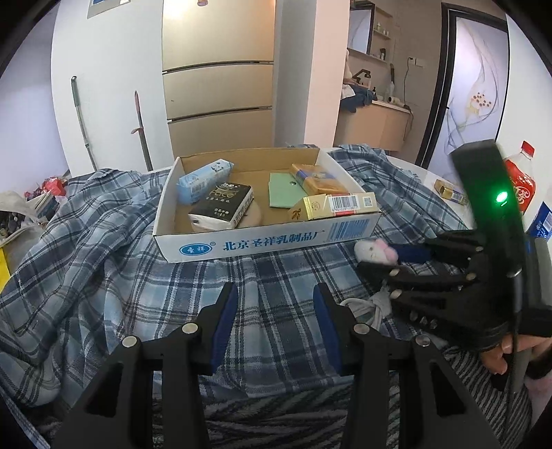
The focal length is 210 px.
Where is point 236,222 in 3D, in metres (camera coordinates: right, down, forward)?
(-0.039, -0.010, 0.206)

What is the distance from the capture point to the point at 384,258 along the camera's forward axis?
0.588ft

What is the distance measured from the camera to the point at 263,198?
288 mm

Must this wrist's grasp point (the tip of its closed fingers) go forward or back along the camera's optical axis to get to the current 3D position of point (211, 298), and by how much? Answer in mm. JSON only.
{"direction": "forward", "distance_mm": 45}

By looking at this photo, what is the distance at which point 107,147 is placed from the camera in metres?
1.06

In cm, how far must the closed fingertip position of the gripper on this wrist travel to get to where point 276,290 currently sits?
5.9

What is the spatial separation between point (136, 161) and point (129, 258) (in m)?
1.46

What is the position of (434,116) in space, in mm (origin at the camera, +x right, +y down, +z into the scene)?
(1412, -1042, 1276)

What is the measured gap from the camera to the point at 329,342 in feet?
0.26

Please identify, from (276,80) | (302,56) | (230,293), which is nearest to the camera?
(230,293)

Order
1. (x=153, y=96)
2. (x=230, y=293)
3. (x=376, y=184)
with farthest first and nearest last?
1. (x=153, y=96)
2. (x=376, y=184)
3. (x=230, y=293)

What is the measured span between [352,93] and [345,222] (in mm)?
1308

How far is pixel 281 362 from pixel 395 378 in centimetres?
9.3

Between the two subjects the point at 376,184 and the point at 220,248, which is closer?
the point at 220,248

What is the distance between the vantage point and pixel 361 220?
217 millimetres

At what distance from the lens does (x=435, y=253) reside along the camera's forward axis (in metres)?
0.15

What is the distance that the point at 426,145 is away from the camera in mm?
1482

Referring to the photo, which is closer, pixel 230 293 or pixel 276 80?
pixel 230 293

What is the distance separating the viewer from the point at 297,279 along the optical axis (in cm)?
19.8

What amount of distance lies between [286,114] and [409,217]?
1344 millimetres

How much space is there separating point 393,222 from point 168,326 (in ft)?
0.99

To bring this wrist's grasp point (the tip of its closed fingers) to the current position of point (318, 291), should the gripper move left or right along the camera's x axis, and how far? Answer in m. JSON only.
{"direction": "right", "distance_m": 0.023}

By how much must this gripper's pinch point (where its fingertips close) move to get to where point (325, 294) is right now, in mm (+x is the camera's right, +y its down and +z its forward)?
(25, -4, -29)

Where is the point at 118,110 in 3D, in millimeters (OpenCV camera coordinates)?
(-1055, -823, 939)

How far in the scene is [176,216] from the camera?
24.6cm

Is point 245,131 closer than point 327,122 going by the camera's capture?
Yes

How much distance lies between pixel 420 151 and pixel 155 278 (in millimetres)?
2198
